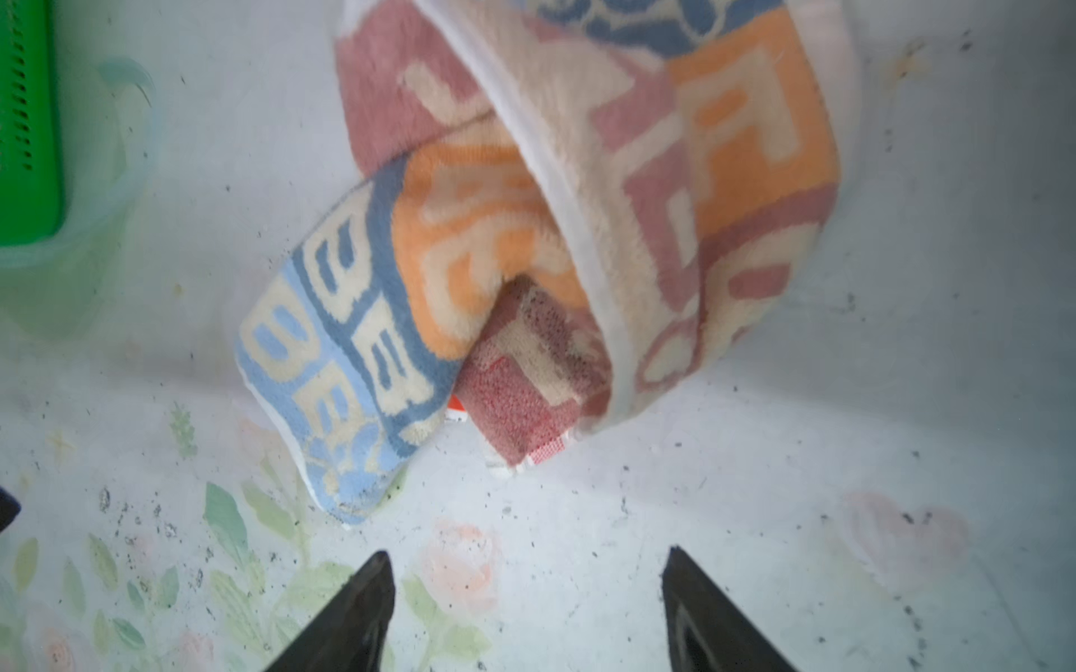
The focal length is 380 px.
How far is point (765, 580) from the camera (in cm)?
14.5
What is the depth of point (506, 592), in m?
0.179
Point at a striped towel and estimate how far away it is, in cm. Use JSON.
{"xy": [596, 152], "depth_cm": 8.5}
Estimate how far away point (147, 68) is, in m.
0.222
